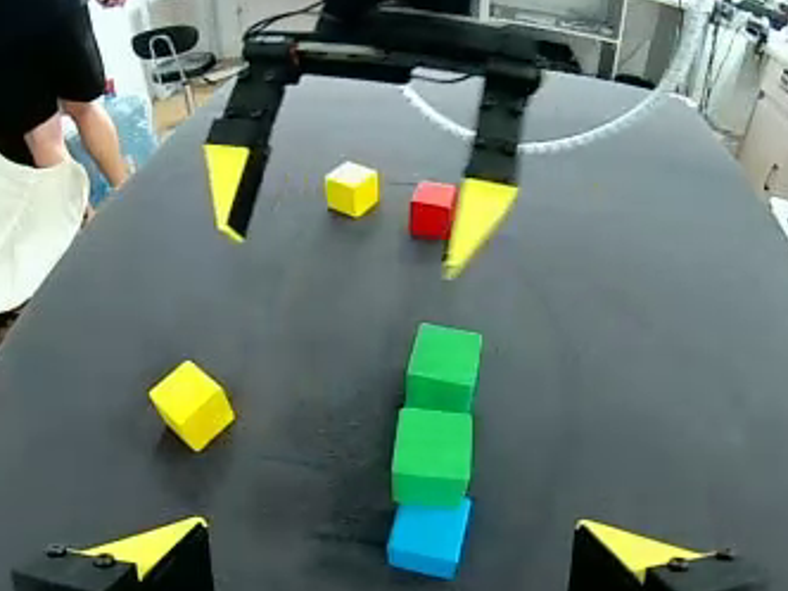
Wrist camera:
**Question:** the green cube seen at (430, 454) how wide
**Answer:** Roughly 0.031 metres.

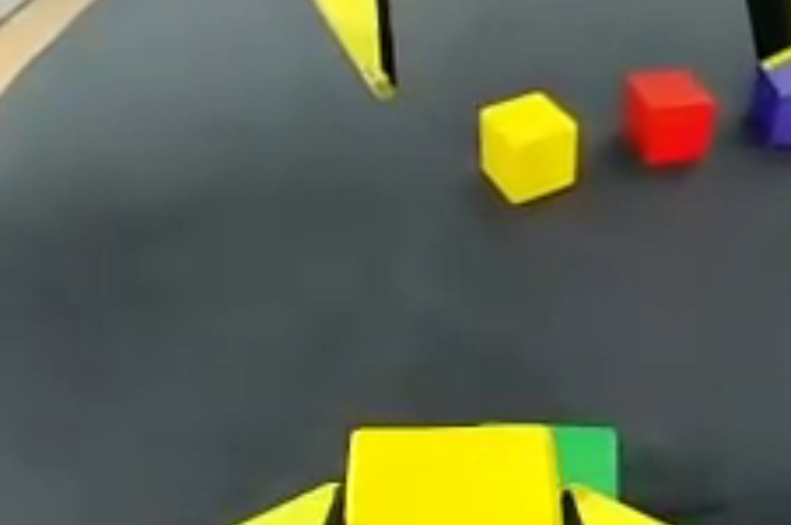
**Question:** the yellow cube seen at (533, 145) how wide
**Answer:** Roughly 0.041 metres.

